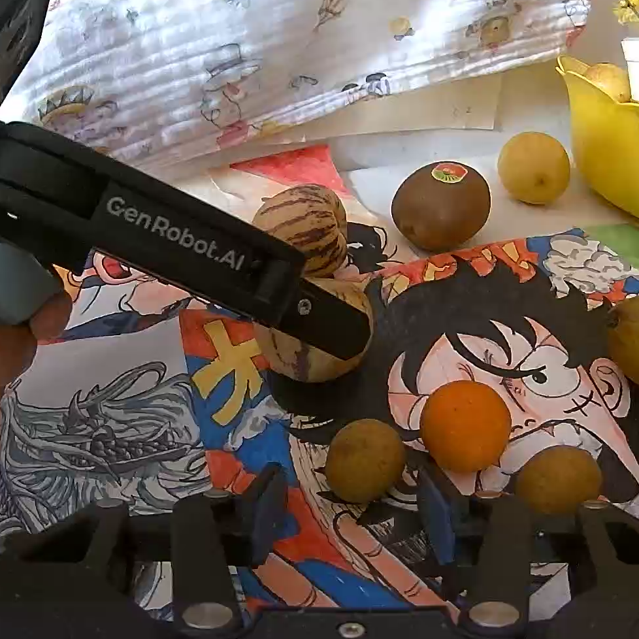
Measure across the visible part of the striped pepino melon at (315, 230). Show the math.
Real size ~ 4.8 cm
Edge pixels: (278, 193), (344, 258)
Size in pixels = sqrt((344 - 278)**2 + (258 - 193)**2) = 93 px
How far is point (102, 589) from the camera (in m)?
0.055
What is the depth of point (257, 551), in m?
0.095
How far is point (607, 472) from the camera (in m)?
0.168
